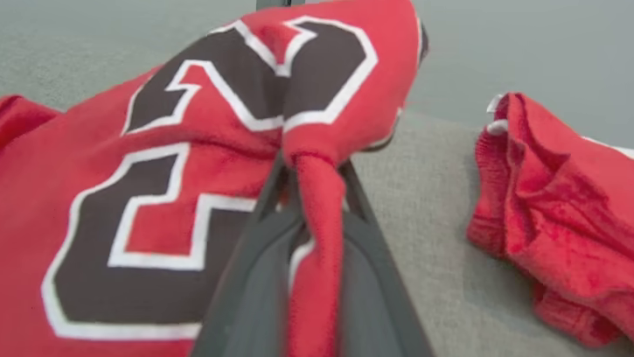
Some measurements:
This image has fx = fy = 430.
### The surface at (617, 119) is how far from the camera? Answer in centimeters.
54.3

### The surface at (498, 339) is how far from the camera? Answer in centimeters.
18.2

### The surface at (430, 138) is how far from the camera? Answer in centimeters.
28.4

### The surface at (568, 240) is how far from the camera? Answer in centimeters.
17.1

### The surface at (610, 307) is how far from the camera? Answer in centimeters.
16.1

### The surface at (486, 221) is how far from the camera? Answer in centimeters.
19.9

